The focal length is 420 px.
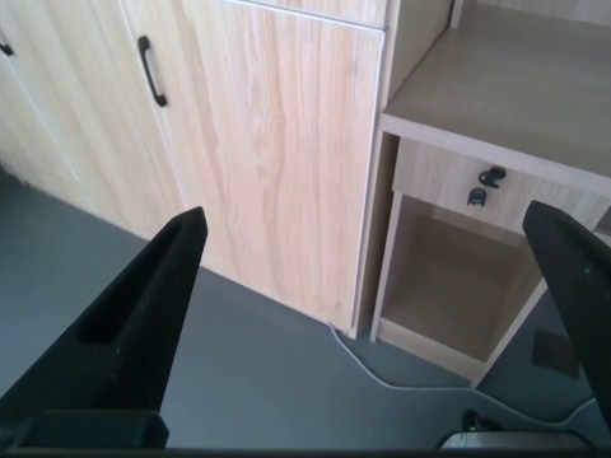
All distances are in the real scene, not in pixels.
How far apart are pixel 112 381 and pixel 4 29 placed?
110.2 cm

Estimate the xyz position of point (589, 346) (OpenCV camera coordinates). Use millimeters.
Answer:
(67, 28, 93)

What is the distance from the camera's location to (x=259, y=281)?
109.9 centimetres

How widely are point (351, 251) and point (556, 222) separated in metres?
0.715

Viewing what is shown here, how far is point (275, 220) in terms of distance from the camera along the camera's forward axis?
2.883 ft

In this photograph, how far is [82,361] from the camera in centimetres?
7.8

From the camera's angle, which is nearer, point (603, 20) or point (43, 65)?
point (603, 20)

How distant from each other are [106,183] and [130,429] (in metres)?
1.213

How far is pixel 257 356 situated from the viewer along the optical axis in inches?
43.60

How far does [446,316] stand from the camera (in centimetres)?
101.4

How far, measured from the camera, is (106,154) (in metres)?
1.042

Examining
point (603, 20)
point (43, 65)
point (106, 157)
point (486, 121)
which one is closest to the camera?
point (486, 121)

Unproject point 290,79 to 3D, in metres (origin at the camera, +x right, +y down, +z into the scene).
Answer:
(-0.021, -0.221, 0.619)

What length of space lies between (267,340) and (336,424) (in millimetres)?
286

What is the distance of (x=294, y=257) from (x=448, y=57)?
1.666 feet

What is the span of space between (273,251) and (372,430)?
49.0 cm

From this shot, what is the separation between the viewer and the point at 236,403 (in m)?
1.032

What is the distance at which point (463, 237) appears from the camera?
3.795ft

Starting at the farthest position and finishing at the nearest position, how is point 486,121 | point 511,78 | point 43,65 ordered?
1. point 43,65
2. point 511,78
3. point 486,121

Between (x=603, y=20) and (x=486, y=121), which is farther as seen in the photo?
(x=603, y=20)

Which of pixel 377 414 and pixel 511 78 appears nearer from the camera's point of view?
pixel 511 78

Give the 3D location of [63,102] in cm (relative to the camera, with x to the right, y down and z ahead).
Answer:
(-55.6, -29.0, 97.5)

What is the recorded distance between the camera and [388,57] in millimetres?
541
